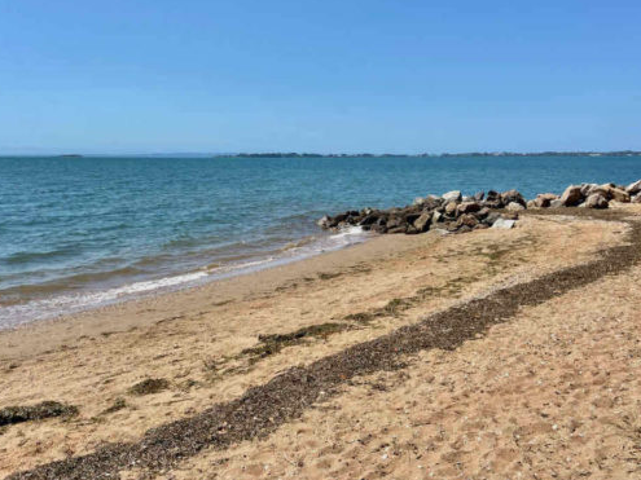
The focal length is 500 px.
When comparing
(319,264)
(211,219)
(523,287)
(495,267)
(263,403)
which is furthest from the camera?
(211,219)

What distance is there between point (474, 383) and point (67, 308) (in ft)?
39.0

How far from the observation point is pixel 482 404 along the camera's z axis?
265 inches

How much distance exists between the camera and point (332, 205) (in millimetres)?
42684

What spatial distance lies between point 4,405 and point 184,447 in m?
3.85

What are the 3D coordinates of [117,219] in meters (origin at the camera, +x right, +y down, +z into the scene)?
(-13.20, -1.34, 32.25)

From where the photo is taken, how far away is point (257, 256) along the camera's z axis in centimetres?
2228

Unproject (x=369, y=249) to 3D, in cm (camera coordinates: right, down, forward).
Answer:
(228, 43, 2332)

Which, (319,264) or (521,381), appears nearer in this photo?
(521,381)

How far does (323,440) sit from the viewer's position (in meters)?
6.09

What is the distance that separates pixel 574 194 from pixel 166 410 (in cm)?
3124

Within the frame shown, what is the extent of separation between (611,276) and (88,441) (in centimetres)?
1263

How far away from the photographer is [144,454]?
6019 mm

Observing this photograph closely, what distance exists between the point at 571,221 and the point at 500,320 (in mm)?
17467

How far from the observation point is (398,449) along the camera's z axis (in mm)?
5790

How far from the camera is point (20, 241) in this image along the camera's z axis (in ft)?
78.9

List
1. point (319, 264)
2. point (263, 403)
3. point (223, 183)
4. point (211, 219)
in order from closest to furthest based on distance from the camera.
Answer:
point (263, 403) < point (319, 264) < point (211, 219) < point (223, 183)

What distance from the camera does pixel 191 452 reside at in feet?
19.7

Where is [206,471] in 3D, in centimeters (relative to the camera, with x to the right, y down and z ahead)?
(-128, 260, 560)

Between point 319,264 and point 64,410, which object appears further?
point 319,264

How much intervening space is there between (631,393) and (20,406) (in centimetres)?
894

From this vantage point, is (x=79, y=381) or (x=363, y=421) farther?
(x=79, y=381)

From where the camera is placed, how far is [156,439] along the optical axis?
639 centimetres
